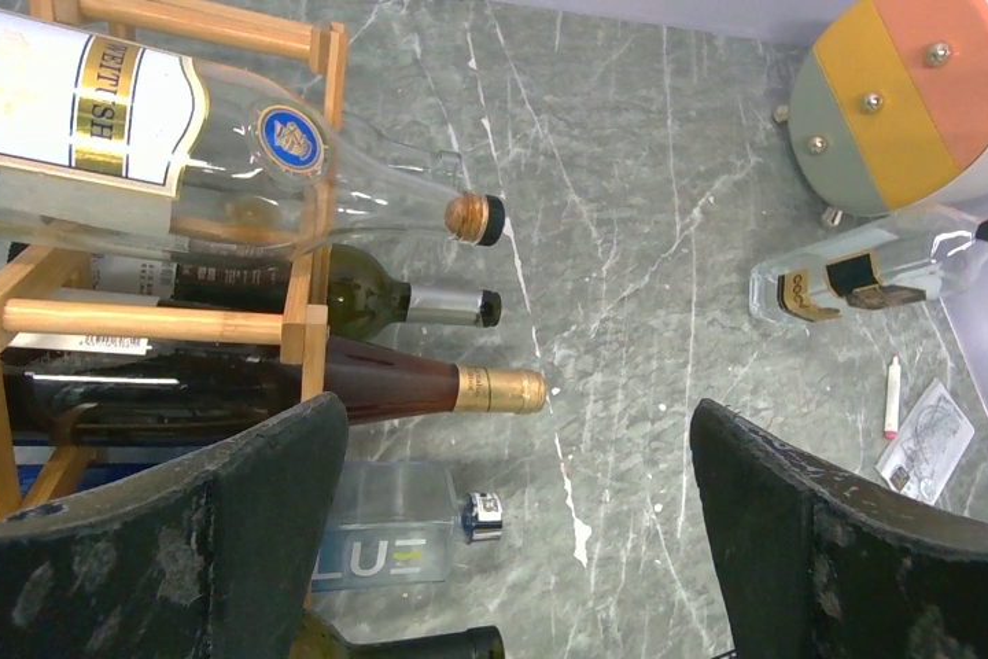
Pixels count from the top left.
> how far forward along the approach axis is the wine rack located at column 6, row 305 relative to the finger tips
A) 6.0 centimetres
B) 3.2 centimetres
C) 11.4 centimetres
A)
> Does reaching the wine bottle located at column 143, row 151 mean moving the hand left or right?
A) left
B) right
A)
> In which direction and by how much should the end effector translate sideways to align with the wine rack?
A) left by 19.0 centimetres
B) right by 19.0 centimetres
A)
